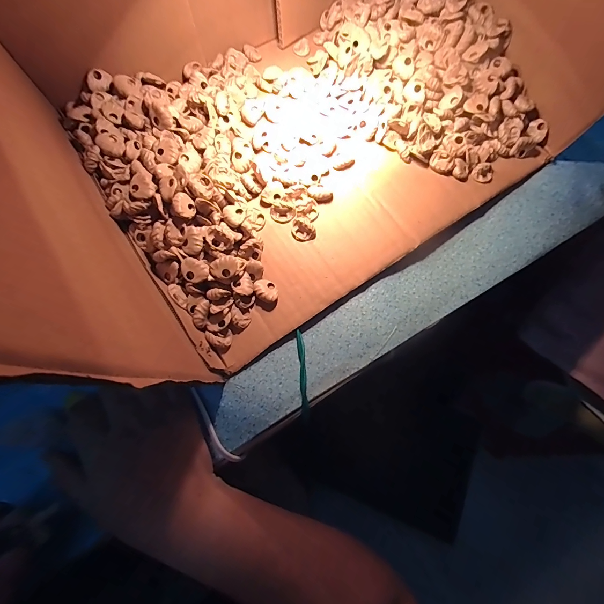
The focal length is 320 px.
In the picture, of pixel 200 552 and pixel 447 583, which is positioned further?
pixel 447 583

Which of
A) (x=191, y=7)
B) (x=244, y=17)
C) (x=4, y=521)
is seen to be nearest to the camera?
(x=4, y=521)

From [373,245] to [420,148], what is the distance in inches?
4.30

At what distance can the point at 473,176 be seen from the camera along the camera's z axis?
32.5 centimetres

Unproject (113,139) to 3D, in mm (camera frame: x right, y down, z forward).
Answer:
(-172, -148, 289)

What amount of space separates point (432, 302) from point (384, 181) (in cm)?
13.0

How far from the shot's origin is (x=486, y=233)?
322mm

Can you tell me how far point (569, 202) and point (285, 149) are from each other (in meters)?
0.302

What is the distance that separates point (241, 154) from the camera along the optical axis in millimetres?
313

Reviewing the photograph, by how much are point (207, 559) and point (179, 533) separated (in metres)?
0.026

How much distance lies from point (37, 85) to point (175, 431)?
0.323 m

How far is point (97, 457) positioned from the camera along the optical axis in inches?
8.51

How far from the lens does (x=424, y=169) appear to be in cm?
32.3

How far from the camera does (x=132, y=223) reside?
0.889ft

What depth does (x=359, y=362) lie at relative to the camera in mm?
284

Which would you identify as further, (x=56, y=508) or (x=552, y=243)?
(x=552, y=243)

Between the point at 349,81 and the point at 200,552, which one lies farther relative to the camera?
the point at 349,81

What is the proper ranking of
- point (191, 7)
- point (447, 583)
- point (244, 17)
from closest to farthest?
point (191, 7), point (244, 17), point (447, 583)

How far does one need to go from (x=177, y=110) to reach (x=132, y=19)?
0.248 ft

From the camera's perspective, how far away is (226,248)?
281mm

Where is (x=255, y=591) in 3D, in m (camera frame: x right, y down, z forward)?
(-0.033, 0.205, 0.225)

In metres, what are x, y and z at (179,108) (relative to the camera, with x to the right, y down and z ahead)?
(-0.120, -0.190, 0.312)

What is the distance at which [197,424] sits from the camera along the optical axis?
0.252 m
